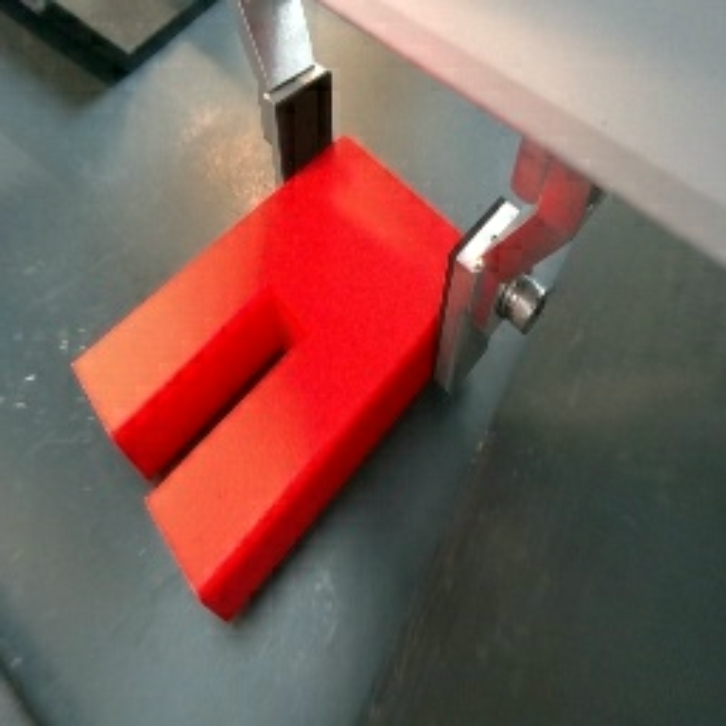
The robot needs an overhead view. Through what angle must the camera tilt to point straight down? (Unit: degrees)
About 31°
